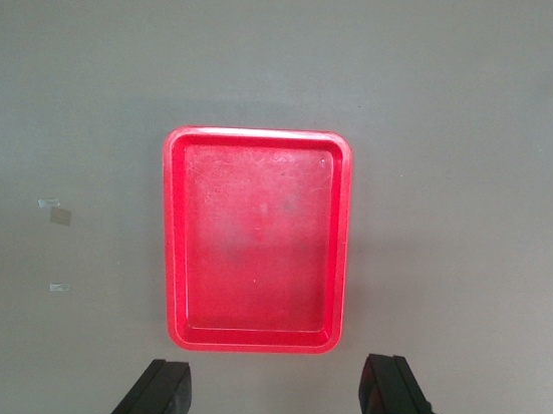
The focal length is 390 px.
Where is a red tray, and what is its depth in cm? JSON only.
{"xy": [257, 199], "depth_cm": 57.8}
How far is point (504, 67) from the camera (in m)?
0.553
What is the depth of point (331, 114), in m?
0.560
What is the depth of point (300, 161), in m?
0.569
